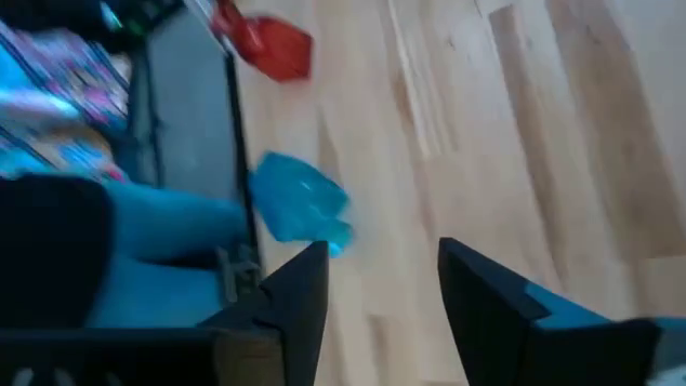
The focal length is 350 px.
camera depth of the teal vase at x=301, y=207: 35.4 cm.
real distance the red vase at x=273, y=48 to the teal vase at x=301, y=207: 17.4 cm.
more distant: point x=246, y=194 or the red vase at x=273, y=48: Point x=246, y=194.
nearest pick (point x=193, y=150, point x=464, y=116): Point x=464, y=116.
